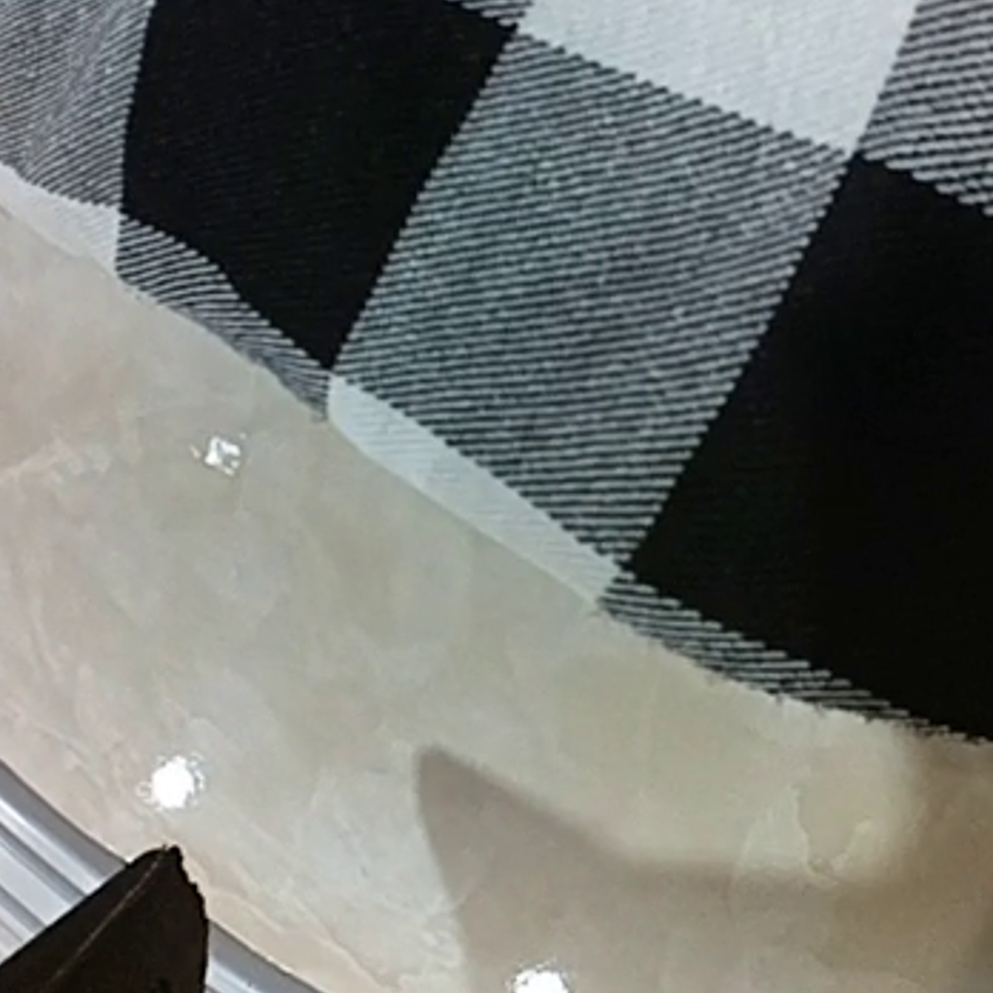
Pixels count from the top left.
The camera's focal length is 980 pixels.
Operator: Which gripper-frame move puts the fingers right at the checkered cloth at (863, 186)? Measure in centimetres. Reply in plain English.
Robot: I'd say 2.0 cm right, 7.2 cm up and 1.3 cm forward.
